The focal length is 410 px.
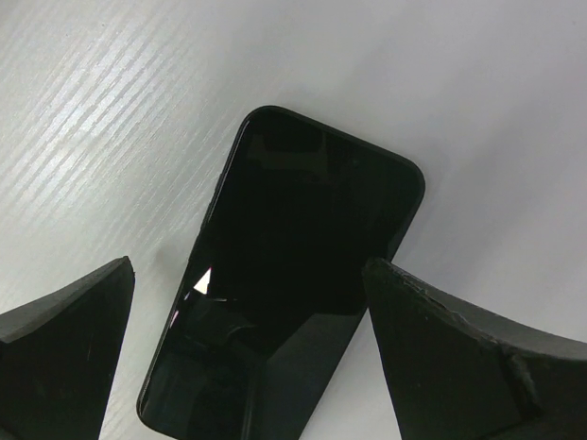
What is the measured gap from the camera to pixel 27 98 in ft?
0.479

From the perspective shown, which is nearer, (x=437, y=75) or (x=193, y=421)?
(x=437, y=75)

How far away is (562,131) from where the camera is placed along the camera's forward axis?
6.30 inches

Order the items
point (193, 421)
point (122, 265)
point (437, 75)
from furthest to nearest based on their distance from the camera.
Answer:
point (193, 421) > point (437, 75) > point (122, 265)

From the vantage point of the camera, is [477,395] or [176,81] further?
[176,81]

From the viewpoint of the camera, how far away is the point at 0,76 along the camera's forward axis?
0.471ft

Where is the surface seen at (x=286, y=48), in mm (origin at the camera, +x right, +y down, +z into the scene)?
(-3, -62, 148)

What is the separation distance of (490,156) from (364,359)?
0.095 meters

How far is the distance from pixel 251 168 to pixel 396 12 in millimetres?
75

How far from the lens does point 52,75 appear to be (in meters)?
0.145

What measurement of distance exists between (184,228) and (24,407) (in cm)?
9.3

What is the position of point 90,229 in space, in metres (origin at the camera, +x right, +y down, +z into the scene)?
(-0.082, 0.004, 0.158)

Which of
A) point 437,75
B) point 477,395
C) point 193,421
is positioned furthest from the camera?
point 193,421

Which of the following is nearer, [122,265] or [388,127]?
[122,265]

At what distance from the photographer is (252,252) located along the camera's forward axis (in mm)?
157

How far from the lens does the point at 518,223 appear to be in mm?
167

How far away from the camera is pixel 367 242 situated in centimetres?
15.8

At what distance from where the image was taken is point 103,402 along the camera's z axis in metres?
0.115

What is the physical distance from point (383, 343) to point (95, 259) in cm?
11.5

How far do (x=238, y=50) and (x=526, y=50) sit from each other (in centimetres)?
10.2

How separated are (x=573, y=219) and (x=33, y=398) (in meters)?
0.187

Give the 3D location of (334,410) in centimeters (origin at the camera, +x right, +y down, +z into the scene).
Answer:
(1.7, 8.3, 18.0)

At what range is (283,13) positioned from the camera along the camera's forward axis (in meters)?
0.146
